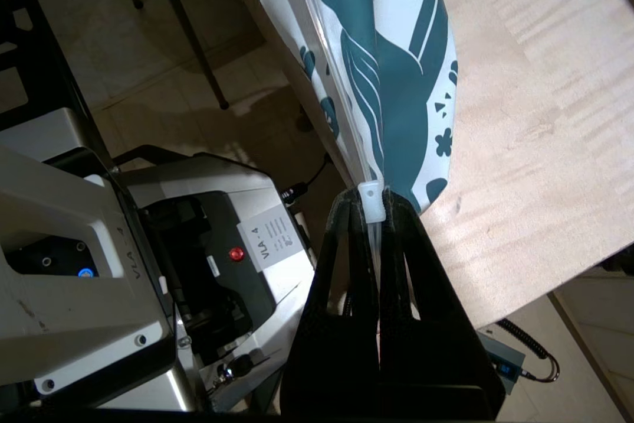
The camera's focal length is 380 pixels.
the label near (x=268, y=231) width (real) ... 99 millimetres.
